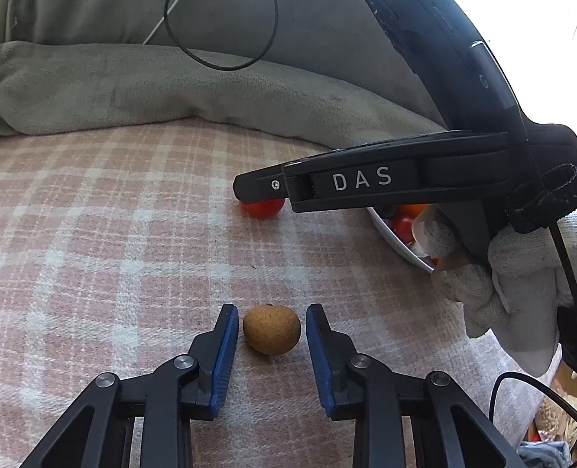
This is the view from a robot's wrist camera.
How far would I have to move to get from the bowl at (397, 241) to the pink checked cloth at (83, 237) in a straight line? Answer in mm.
199 millimeters

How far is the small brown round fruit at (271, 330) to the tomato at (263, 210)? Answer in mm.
86 millimeters

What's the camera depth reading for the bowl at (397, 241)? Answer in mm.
169 millimeters

